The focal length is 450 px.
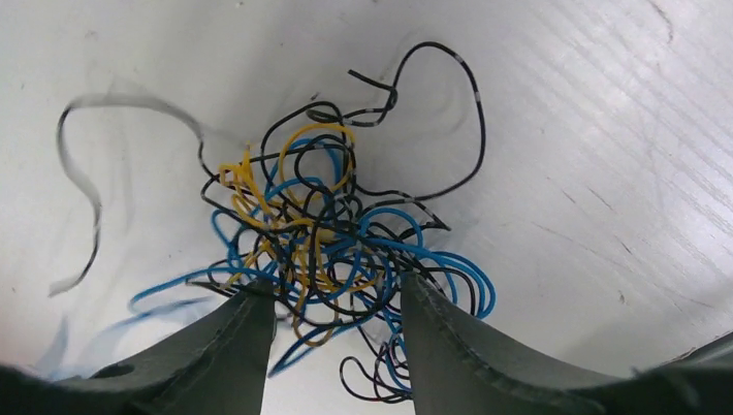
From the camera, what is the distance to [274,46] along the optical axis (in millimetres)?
152

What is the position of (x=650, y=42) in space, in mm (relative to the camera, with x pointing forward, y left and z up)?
(137, -84, 49)

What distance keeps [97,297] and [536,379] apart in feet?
0.787

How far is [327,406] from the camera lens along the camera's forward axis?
0.245 meters

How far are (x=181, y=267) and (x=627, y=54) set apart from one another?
0.649 feet

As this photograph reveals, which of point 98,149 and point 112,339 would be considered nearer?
point 98,149

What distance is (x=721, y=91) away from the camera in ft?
0.465

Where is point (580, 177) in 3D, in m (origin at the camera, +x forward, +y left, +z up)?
(0.161, -0.075, 0.011)

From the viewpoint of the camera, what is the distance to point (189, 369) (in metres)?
0.069

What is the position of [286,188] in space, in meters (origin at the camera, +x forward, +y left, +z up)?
(0.172, 0.032, 0.008)

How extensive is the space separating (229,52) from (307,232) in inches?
2.73

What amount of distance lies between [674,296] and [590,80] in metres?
0.099

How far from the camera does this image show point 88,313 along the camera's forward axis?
0.237 metres

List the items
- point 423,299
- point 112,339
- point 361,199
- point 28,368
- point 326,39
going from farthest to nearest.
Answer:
point 28,368 → point 112,339 → point 361,199 → point 326,39 → point 423,299

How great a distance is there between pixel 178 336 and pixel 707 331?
205 mm

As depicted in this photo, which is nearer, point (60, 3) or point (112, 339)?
point (60, 3)

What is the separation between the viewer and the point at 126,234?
20.4 centimetres

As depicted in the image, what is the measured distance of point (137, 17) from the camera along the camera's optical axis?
15.2 cm

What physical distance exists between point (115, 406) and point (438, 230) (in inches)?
5.80

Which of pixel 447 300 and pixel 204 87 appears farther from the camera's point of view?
pixel 204 87

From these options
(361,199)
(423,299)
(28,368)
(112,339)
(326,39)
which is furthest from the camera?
(28,368)

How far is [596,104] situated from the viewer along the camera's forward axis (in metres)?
0.148

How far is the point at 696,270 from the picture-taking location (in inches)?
6.86
